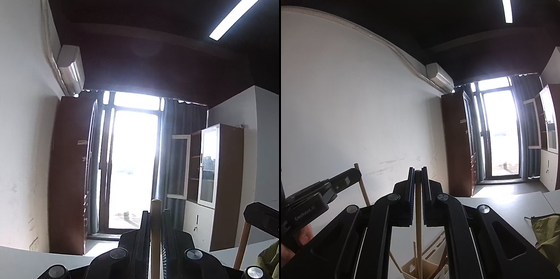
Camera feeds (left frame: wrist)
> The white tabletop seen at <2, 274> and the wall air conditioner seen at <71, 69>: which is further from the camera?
the wall air conditioner
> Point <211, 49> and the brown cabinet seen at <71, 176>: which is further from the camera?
point <211, 49>
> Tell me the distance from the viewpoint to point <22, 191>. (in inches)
about 52.5 inches
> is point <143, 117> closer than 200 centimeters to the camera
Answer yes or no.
no
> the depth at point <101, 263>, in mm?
about 66 millimeters
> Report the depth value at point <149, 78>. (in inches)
about 121.4 inches
